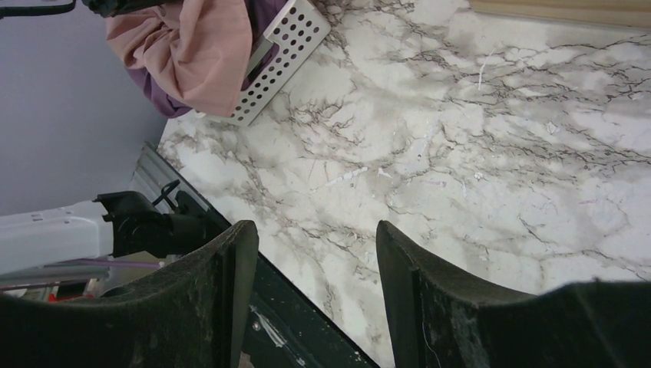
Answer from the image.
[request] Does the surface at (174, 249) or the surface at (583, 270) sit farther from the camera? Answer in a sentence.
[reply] I'd go with the surface at (174, 249).
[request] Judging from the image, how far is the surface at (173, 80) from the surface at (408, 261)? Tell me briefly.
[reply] 38.8 cm or so.
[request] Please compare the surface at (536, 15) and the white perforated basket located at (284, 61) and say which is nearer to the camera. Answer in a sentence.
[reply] I'd say the surface at (536, 15).
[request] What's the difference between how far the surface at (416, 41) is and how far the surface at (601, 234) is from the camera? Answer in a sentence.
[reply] It's 11.1 cm farther away.
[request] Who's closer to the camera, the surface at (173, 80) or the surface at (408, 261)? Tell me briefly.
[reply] Should be the surface at (408, 261).
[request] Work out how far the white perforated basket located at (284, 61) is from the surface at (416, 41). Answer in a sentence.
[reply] My estimate is 17.0 cm.
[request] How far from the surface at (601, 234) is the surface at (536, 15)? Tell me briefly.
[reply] Close to 19.0 cm.
